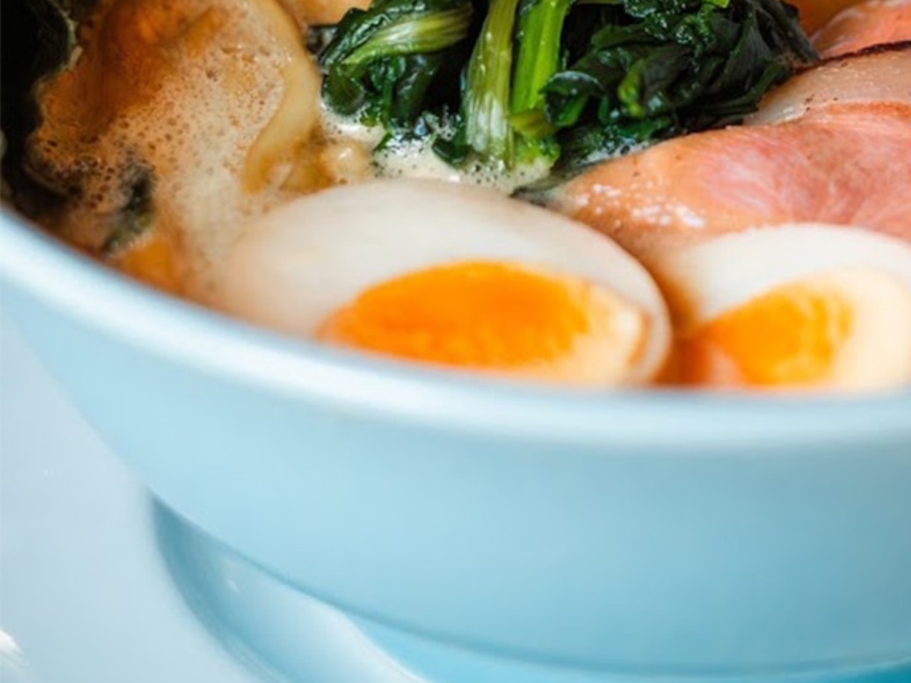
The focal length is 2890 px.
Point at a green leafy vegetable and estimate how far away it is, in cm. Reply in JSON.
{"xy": [566, 32], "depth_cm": 39.9}
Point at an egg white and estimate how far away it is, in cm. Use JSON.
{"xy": [416, 240], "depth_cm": 34.4}
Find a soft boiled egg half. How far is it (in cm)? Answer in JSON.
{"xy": [449, 285], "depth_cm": 33.5}
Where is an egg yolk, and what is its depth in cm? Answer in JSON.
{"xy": [497, 320], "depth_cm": 32.9}
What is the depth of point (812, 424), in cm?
27.6
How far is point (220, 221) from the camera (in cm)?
38.4
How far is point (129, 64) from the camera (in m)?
0.42
